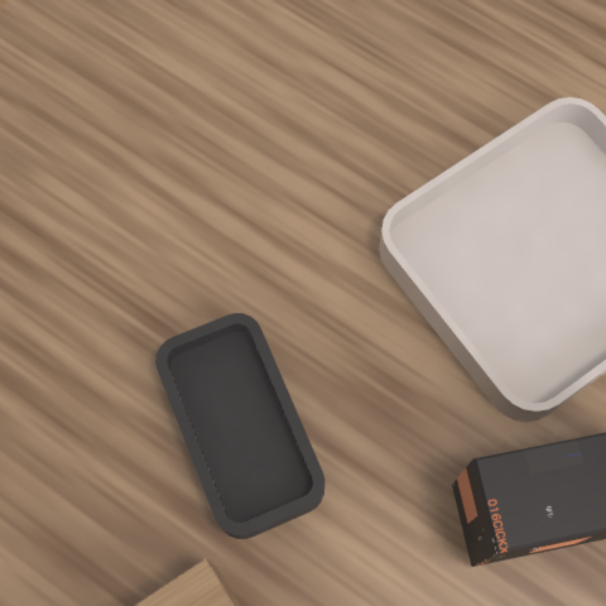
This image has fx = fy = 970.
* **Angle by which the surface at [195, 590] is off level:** 0°
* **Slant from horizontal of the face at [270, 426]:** 0°
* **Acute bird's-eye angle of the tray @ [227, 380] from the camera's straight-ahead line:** 21°
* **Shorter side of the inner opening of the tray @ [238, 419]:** 2.9 centimetres
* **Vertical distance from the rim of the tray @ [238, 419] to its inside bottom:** 0.8 centimetres
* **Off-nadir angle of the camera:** 20°
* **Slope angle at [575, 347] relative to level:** 0°
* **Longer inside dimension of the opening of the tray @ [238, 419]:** 6.2 centimetres
